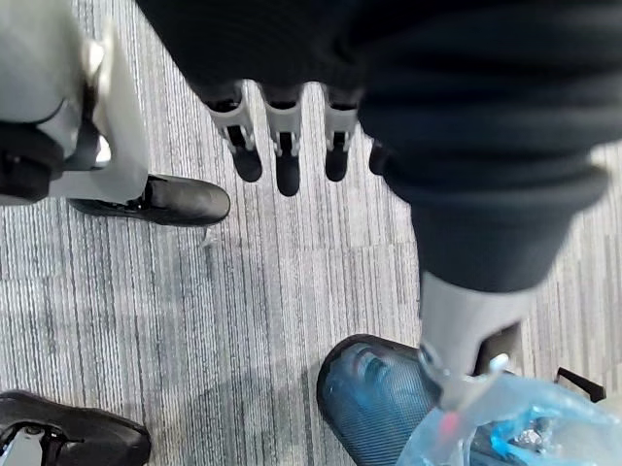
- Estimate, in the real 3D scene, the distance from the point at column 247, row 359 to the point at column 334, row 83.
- roughly 43 cm
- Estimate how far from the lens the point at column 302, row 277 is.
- roughly 47 cm
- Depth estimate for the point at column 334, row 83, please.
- roughly 6 cm
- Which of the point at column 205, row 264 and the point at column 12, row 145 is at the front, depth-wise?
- the point at column 12, row 145
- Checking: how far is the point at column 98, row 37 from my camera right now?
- roughly 38 cm
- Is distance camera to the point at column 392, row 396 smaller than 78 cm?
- yes
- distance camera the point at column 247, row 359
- roughly 43 cm
